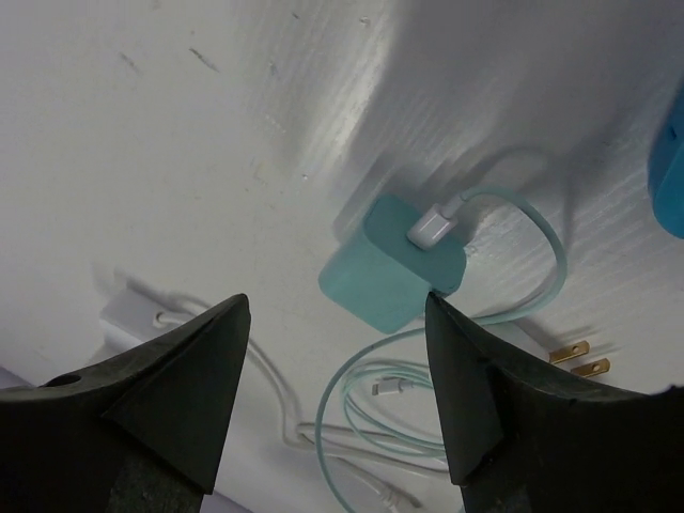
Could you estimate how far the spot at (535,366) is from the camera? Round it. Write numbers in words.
Three inches
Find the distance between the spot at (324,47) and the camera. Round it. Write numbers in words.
Five inches
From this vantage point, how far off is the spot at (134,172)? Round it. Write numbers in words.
Eight inches
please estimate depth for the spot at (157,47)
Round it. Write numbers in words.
Six inches
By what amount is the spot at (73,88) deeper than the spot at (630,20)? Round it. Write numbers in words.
Three inches
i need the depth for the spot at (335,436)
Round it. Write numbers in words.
Fourteen inches
